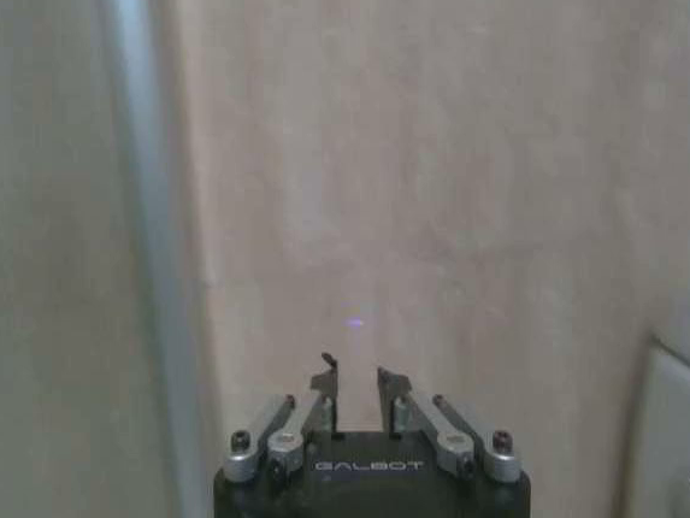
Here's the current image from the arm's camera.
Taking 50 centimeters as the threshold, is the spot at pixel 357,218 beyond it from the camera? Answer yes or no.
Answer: no
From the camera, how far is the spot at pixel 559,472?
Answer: 48.0 centimeters
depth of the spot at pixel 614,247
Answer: 45.9 centimeters
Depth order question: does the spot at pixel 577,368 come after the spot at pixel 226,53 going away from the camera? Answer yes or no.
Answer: yes
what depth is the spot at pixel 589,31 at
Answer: 41.2 centimeters
